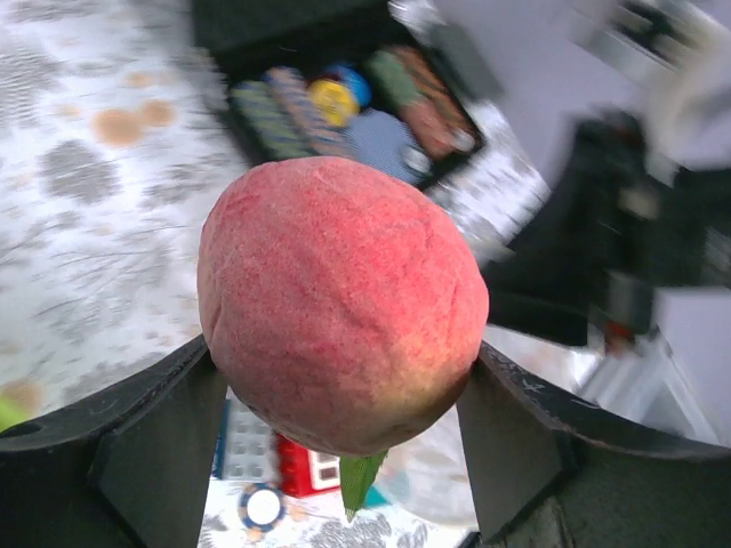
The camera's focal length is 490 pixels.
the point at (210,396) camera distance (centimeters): 12
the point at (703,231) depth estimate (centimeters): 21
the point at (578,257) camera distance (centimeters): 23
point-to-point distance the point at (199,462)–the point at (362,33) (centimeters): 57
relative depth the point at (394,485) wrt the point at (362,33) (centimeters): -11
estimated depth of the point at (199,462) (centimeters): 11
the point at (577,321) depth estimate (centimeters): 25
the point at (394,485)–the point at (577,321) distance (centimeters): 30
